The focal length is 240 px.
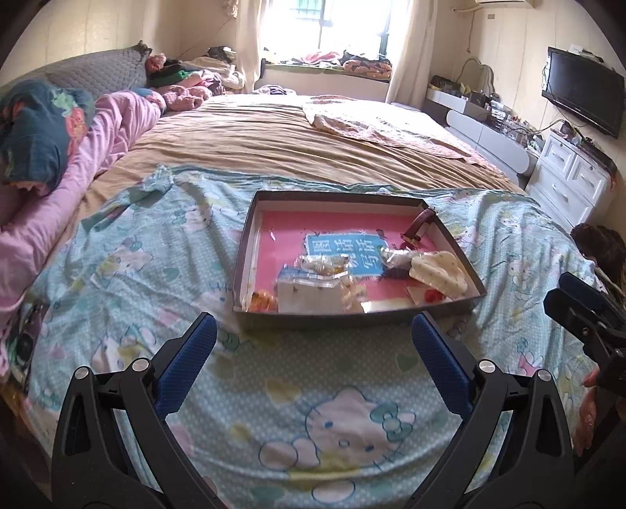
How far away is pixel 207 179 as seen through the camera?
1.528ft

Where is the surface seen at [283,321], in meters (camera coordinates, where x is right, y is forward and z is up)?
(-0.028, 0.221, -0.068)

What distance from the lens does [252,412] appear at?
0.170 meters

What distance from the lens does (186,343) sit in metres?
0.082

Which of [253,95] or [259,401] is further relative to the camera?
[253,95]

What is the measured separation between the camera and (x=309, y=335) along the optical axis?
23.7 centimetres

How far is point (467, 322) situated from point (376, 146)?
23.75 inches

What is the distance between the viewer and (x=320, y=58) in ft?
7.273

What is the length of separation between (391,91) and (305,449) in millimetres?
2935

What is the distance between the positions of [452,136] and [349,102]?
67.2cm

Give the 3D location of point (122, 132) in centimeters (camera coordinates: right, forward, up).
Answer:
(-66.8, 57.2, 41.4)

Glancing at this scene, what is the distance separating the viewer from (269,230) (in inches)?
13.98

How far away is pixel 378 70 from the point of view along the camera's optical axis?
6.944 ft

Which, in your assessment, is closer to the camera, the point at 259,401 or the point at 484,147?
the point at 259,401

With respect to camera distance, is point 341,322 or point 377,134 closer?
point 341,322

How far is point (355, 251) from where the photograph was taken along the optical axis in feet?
1.092

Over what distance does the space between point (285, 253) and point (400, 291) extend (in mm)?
159

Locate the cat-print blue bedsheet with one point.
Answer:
(337, 427)
